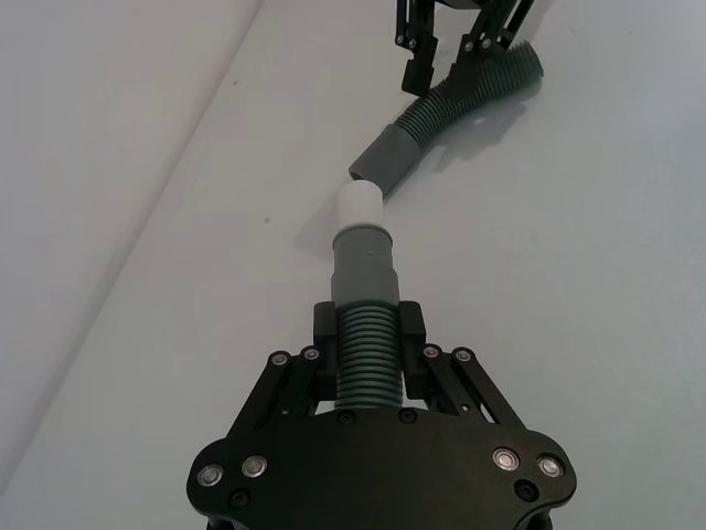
Of the point at 164,357 and the point at 602,383, is the latter farther from the camera?
No
The point at 549,61 or the point at 75,171: which one is farther away from the camera? Reply in plain English.
The point at 75,171 is deeper.
Which sits further from the lens, the point at 223,307 or the point at 671,398? Reply in plain English.
The point at 223,307 sits farther back.
The point at 485,433 is less than 180 mm from camera, true?
Yes
How far are the point at 602,383 and the point at 671,398 from each other? Reply in plain English.
Around 22 mm.
Let me check the distance from the point at 164,357 to the point at 75,171. Reply in plain English.
Around 211 mm.
